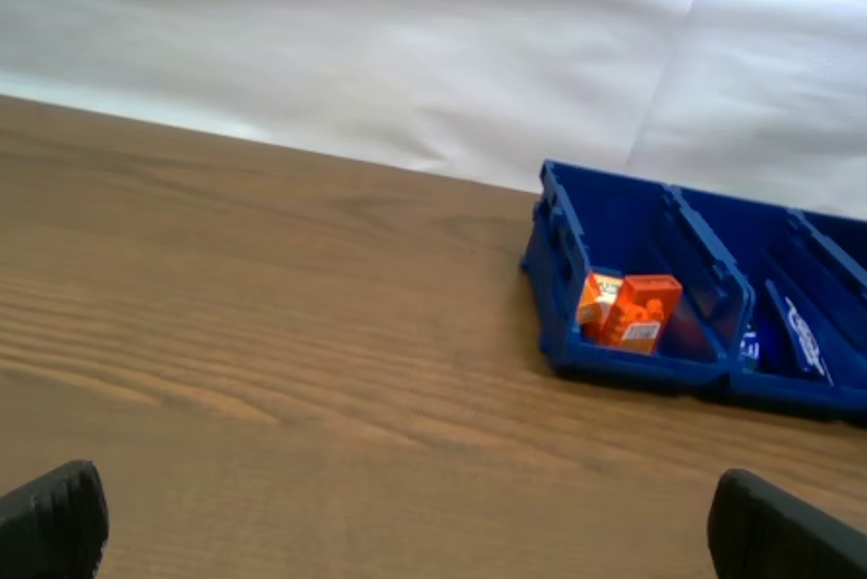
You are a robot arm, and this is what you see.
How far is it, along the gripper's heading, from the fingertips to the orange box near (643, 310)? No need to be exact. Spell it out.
Twenty-seven centimetres
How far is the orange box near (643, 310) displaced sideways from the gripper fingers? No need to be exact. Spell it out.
Right: thirteen centimetres
